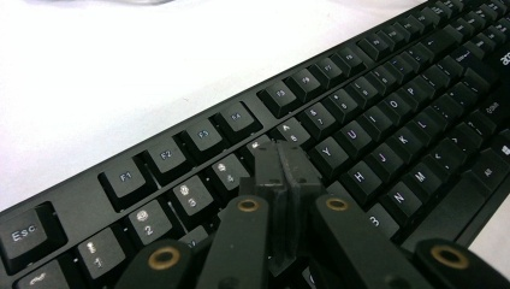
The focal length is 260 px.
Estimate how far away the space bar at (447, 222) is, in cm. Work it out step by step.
Physical span: about 1.5 cm
Endpoints: (434, 210), (459, 232)
Apparent span = sqrt((459 - 434)^2 + (232 - 210)^2) = 33 px
Distance from the camera = focal length * physical span / apparent span = 260 * 1.5 / 33 = 11.8 cm
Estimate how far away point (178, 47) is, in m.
0.177
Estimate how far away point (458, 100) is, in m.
0.161
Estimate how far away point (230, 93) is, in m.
0.165
